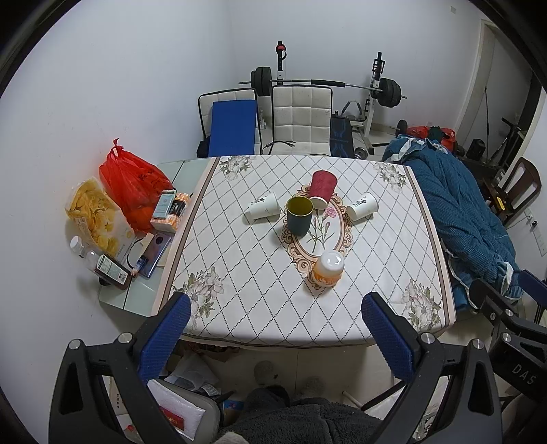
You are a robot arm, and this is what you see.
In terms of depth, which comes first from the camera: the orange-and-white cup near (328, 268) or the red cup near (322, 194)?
The nearer one is the orange-and-white cup.
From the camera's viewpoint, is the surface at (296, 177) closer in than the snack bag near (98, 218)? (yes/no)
No.
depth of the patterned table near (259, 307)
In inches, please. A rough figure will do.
Roughly 20in from the viewpoint.
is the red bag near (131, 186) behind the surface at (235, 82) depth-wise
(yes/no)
No.
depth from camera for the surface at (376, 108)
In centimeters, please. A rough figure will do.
201cm from the camera.
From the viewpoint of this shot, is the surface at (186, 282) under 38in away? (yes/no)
Yes.
